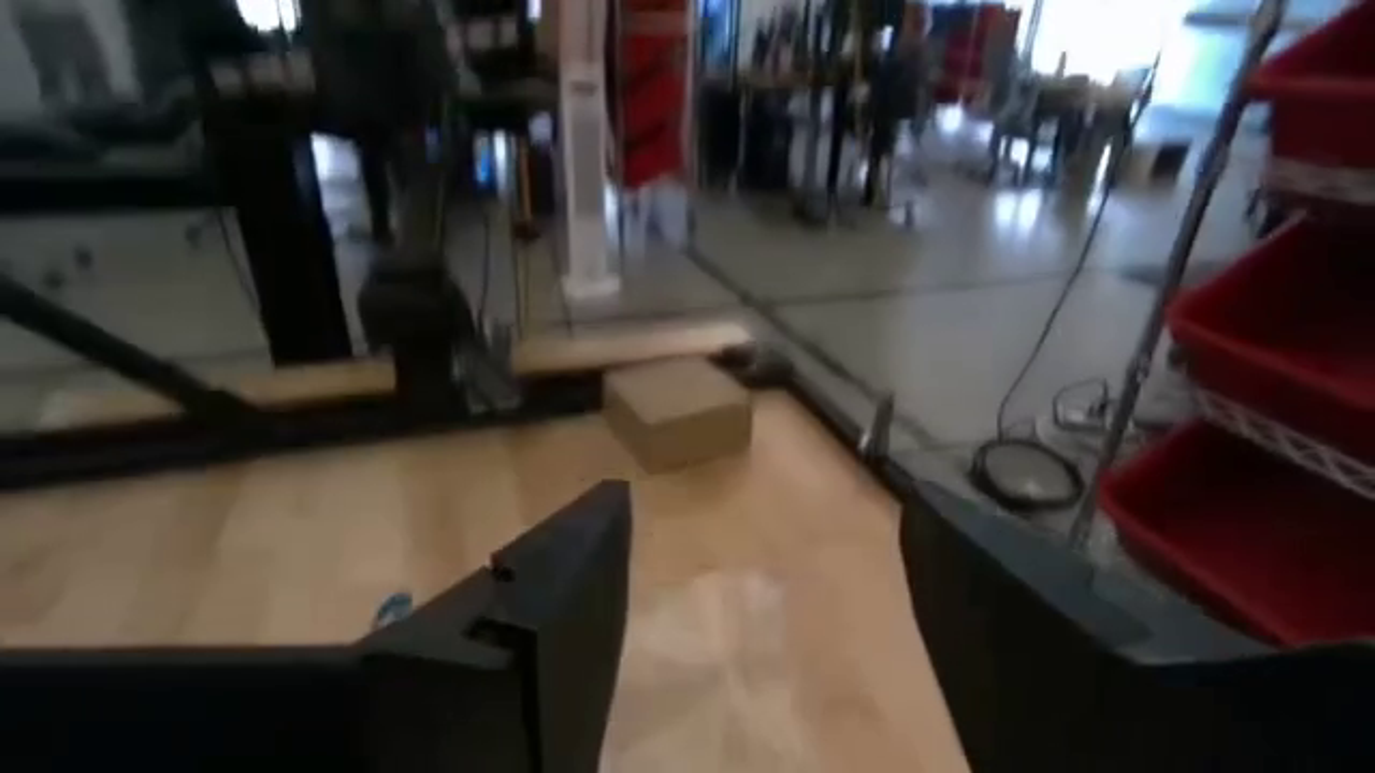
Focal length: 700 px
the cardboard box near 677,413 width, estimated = 12.7 centimetres
